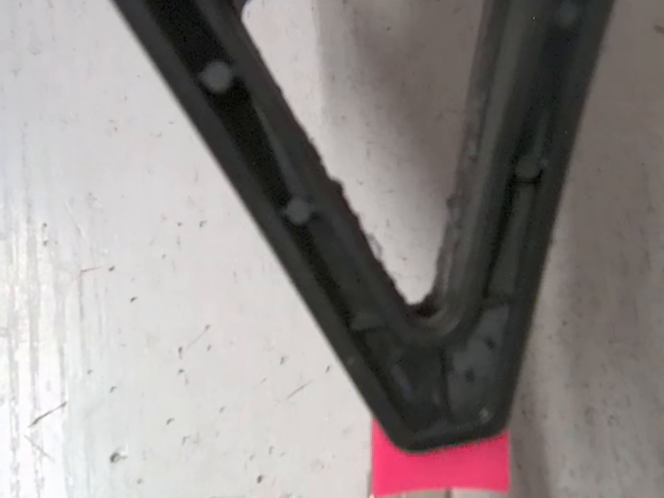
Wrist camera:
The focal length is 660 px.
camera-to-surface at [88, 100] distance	17.8 centimeters
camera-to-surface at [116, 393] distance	15.5 centimeters
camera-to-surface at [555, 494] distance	14.6 centimeters
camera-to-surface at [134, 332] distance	15.9 centimeters
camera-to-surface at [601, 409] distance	15.2 centimeters
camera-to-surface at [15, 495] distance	14.9 centimeters
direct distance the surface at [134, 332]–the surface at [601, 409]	11.2 centimeters
